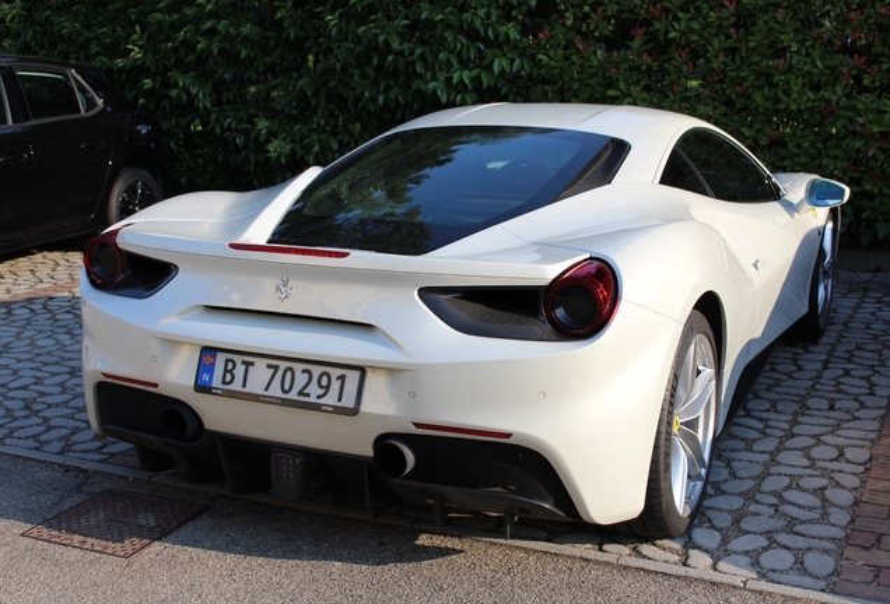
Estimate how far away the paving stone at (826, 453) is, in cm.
422.3
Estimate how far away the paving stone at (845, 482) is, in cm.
393.4
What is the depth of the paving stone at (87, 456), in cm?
427.3
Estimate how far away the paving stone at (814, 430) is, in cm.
449.2
